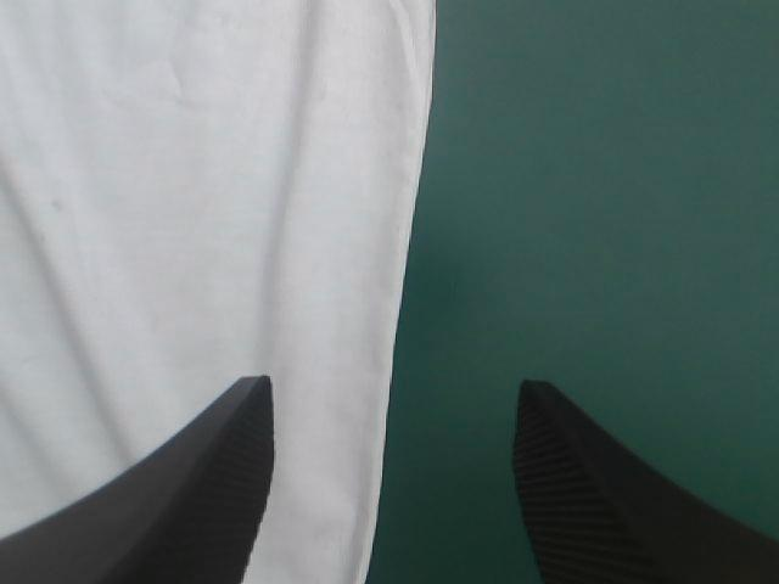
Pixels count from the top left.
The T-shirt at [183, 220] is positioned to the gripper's left.
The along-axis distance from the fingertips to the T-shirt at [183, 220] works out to 139 millimetres.
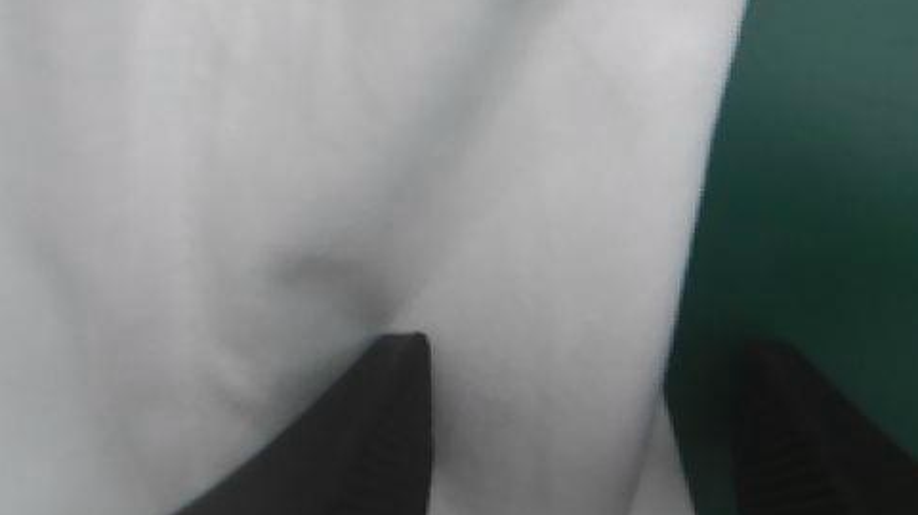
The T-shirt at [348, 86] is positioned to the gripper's left.
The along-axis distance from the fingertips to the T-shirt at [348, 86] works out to 13 millimetres.
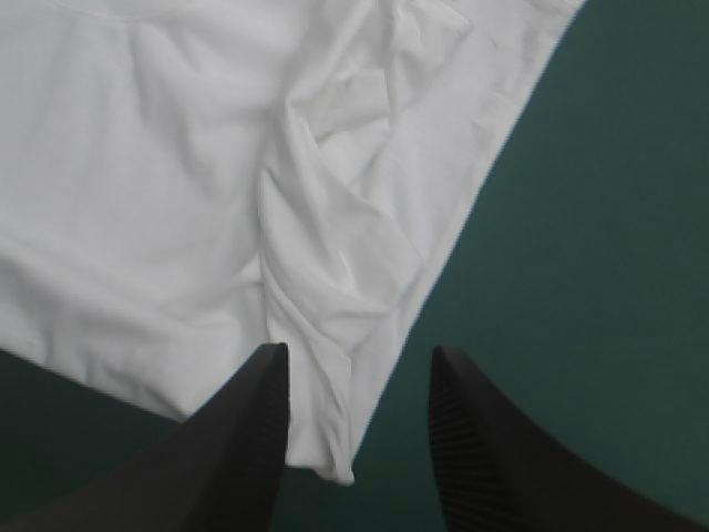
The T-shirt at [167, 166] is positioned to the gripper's left.
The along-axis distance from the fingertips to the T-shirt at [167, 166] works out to 188 millimetres.
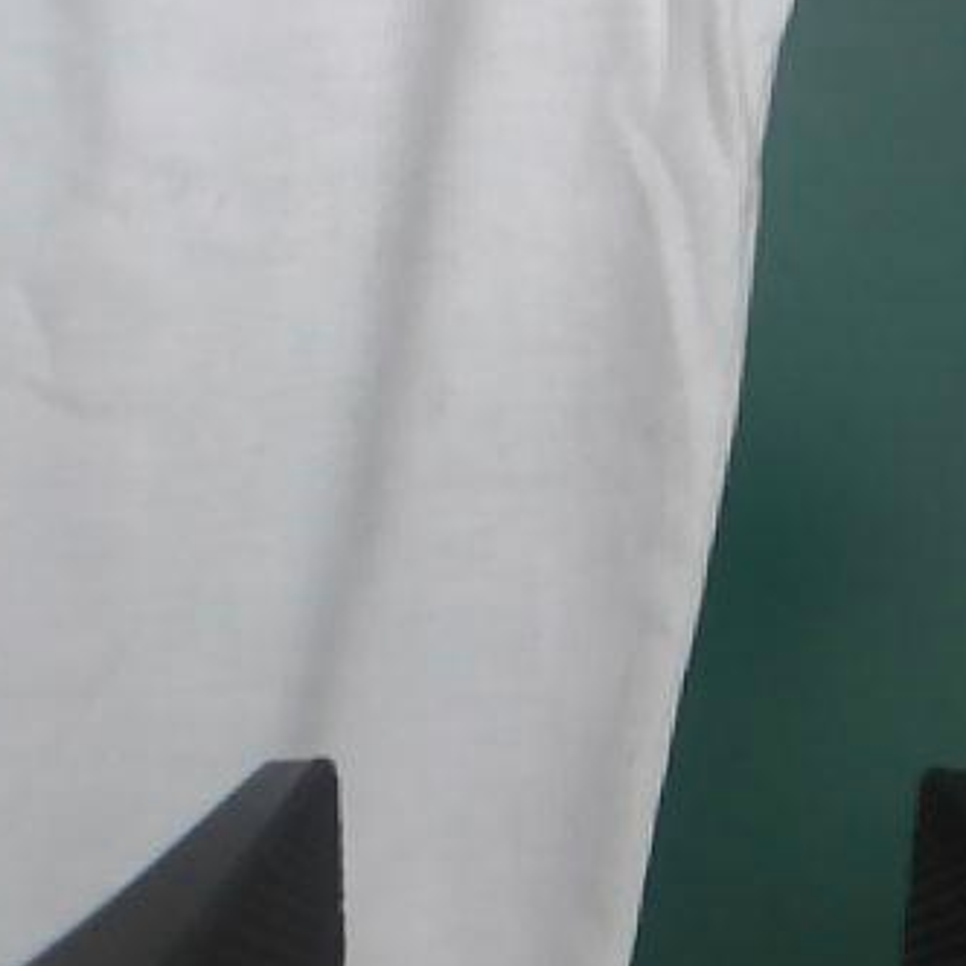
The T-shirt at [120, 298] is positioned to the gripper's left.
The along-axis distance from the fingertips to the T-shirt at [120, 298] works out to 109 millimetres.
